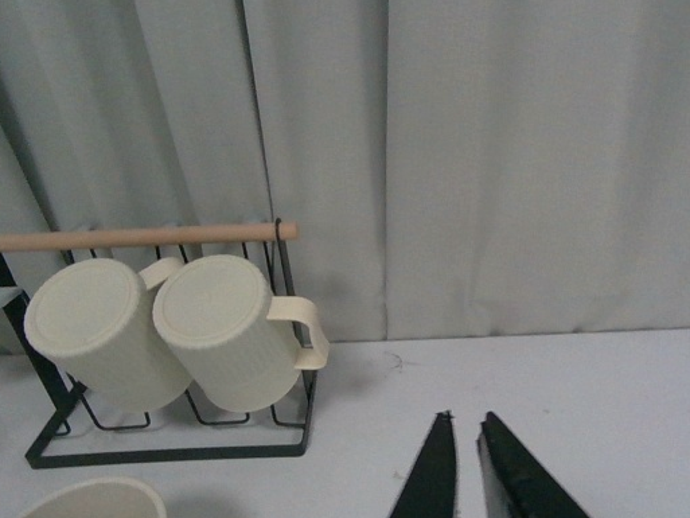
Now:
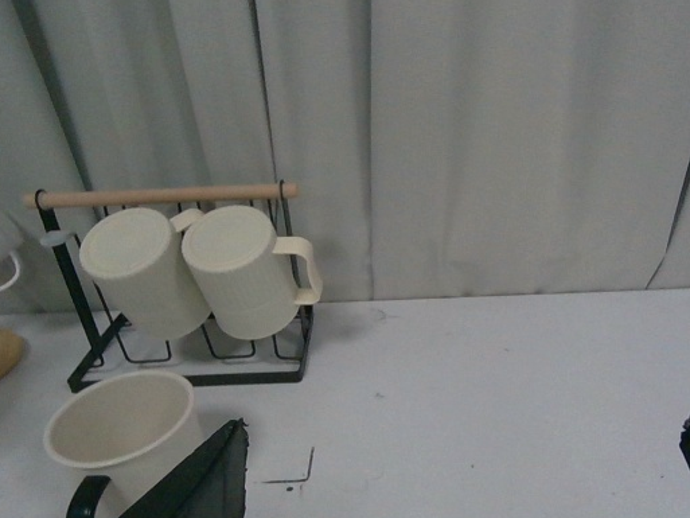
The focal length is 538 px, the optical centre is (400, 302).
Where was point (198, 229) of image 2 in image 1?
[173, 288]
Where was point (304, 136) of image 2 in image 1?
[305, 161]
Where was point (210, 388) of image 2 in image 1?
[196, 463]
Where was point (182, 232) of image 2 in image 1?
[154, 289]
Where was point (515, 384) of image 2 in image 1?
[561, 459]
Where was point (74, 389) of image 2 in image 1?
[33, 468]
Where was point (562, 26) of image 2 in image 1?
[629, 23]
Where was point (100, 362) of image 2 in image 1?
[65, 429]
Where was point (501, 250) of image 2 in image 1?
[538, 287]
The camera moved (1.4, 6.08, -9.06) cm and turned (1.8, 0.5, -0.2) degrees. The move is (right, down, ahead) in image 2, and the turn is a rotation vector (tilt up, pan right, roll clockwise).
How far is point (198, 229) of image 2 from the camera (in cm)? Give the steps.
Same point in image 1: (173, 288)
Lens distortion: small
With the camera's turn undone = (173, 288) rotated by (-1.8, -0.5, 0.2) degrees = (168, 304)
Parallax in y = 304 - 229 = 75 px
Pixels from centre = 304 - 302 = 2 px
Depth = (focal length × move down - pixels from centre × move ahead) / parallax = (538 × 6.08 - 2 × (-9.06)) / 75 = (3271.04 - (-18.12)) / 75 = 3289.16 / 75 = 43.9 cm
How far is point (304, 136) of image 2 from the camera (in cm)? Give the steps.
Same point in image 1: (305, 161)
Lens distortion: small
With the camera's turn undone = (305, 161) rotated by (-1.8, -0.5, 0.2) degrees = (301, 178)
Parallax in y = 178 - 136 = 42 px
Pixels from centre = 178 - 302 = -124 px
Depth = (focal length × move down - pixels from centre × move ahead) / parallax = (538 × 6.08 - (-124) × (-9.06)) / 42 = (3271.04 - 1123.44) / 42 = 2147.6 / 42 = 51.1 cm
